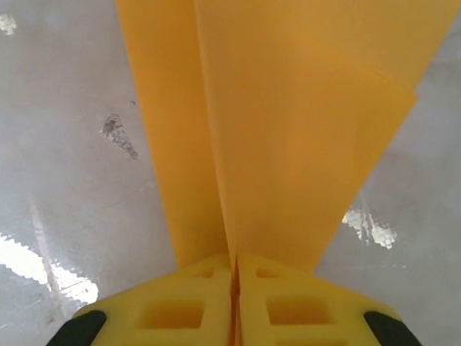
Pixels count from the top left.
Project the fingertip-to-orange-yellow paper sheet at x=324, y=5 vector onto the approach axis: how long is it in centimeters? 3.3 cm
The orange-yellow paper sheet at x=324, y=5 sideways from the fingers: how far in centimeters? 2.2 cm right
